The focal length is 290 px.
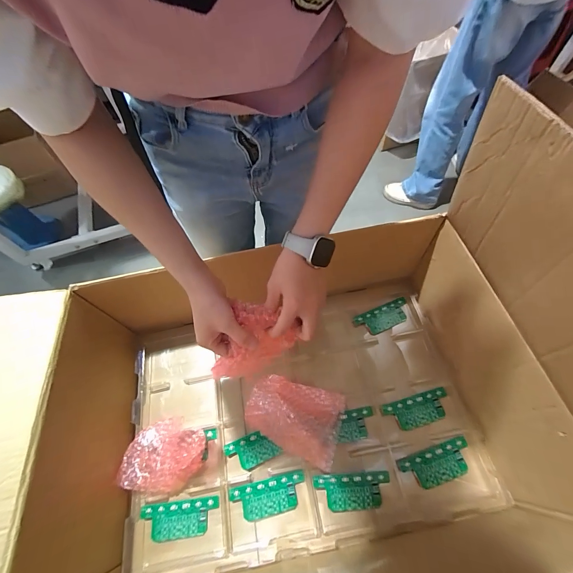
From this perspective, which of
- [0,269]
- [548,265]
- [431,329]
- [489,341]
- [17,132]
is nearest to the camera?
[548,265]

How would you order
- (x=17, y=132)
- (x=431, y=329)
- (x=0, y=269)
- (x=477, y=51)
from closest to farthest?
(x=431, y=329) → (x=477, y=51) → (x=0, y=269) → (x=17, y=132)

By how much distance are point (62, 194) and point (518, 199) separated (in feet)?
6.058

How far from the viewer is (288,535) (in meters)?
0.493

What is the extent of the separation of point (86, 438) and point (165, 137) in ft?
1.589

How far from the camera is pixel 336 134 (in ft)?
1.056

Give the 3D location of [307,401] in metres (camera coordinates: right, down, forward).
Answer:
(0.040, 0.221, 0.559)

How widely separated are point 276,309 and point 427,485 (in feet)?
1.392

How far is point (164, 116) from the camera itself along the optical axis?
0.344m

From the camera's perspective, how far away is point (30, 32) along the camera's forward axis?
199mm

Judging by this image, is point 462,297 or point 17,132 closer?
point 462,297

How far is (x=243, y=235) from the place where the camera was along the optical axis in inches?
24.32

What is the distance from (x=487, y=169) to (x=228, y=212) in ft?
1.309

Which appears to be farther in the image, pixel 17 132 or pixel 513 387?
pixel 17 132

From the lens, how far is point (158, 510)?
51.5 cm

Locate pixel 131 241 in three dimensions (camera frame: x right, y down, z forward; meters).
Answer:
(-0.827, -0.239, 1.551)

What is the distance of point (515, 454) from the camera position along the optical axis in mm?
466

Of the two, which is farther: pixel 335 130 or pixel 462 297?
pixel 462 297

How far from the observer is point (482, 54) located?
0.890 meters

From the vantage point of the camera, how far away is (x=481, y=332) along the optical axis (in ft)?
1.641

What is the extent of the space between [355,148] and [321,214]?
0.082m

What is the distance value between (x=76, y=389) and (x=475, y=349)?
69.1cm

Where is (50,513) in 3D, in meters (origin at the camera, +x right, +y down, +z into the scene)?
(-0.316, 0.304, 0.389)
